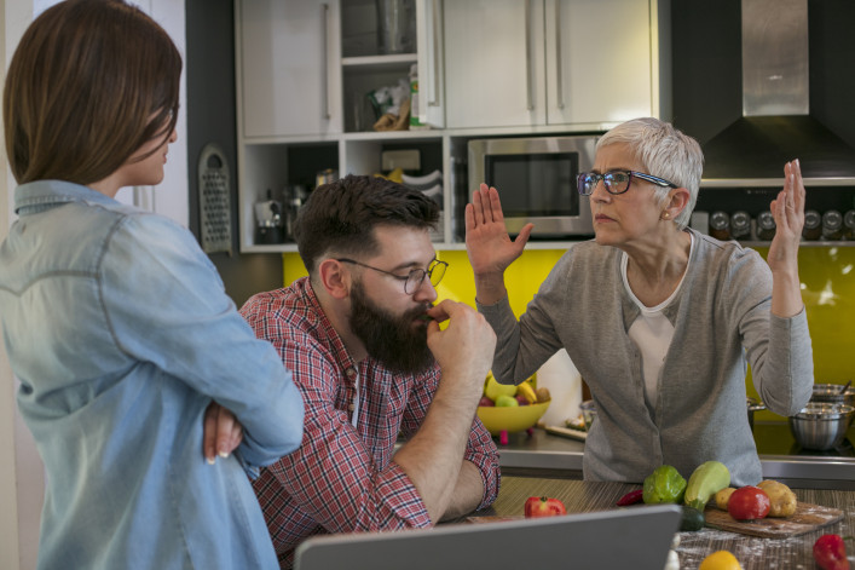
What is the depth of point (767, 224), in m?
3.453
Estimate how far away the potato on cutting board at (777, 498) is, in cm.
168.6
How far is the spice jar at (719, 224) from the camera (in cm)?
346.9
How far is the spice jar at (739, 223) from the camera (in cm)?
348.0
